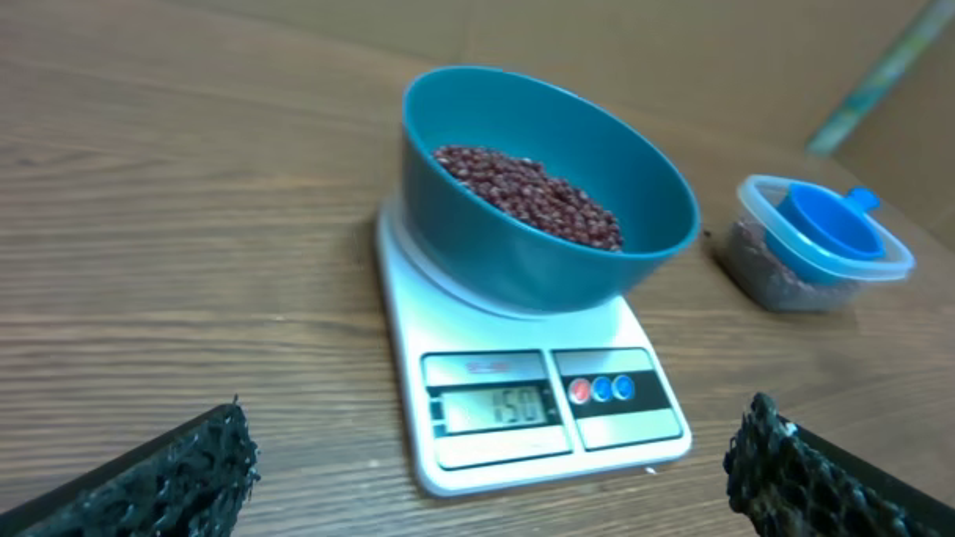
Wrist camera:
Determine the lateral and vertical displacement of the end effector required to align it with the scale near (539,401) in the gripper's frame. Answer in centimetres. The in-plane displacement from the gripper axis to the scale near (539,401) amounts to 1.8 centimetres right and 10.5 centimetres down.
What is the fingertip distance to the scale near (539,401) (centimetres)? I'd put it at 16.6 centimetres.
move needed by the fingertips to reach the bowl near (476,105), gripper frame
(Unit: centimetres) 1.8 centimetres left, 1.6 centimetres up and 26.2 centimetres forward to get there.
